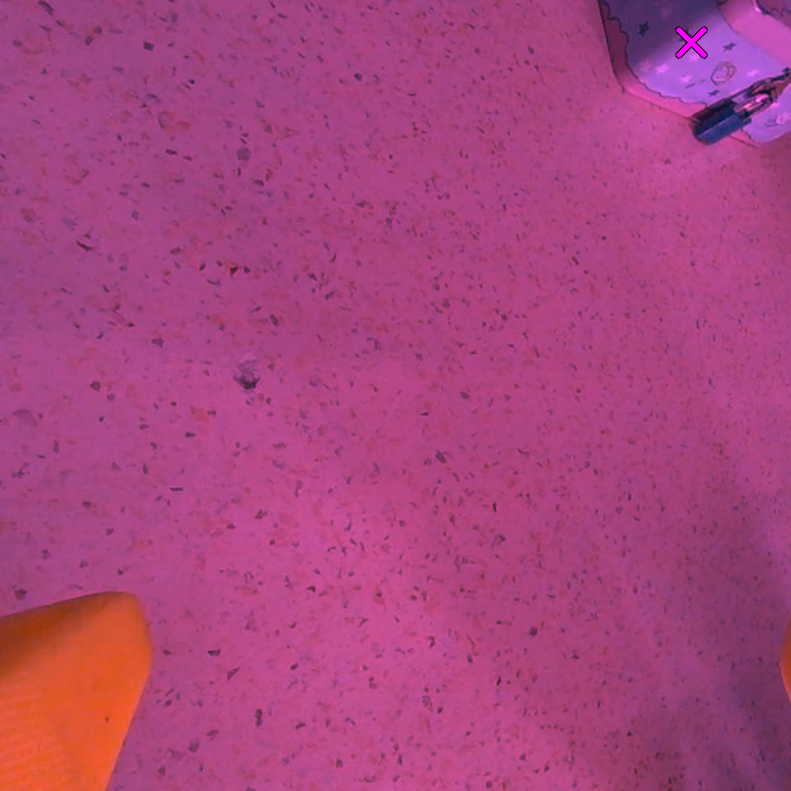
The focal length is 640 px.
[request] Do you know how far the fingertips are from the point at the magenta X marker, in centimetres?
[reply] Close to 32.9 centimeters.
